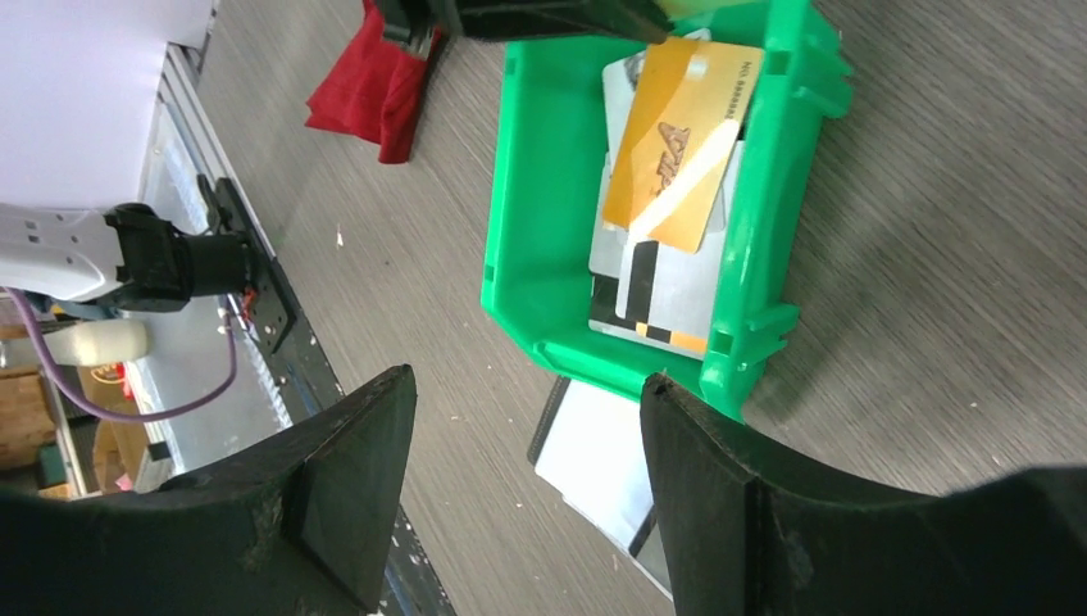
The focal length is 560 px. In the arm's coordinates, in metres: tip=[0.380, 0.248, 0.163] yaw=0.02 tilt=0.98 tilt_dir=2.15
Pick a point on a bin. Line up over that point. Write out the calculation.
Bin: at (537, 279)
Where the gripper would land: (702, 333)
Error right in the picture ≈ -0.073 m
Error up in the picture ≈ 0.023 m
Picture right, in the arm's axes = (cos(yaw), sin(yaw)) = (cos(0.02), sin(0.02)) = (1.000, 0.020)
Picture up, in the arm's axes = (-sin(yaw), cos(yaw)) = (-0.020, 1.000)
Move = error right * picture right + error up * picture up = -0.073 * (1.000, 0.020) + 0.023 * (-0.020, 1.000) = (-0.073, 0.022) m
Goal = tip + move = (0.380, 0.248) + (-0.073, 0.022) = (0.307, 0.270) m
Distance to move = sqrt((-0.073)^2 + 0.022^2) = 0.076 m
Already lined up (within 0.02 m)? 0.076 >= 0.02, so no
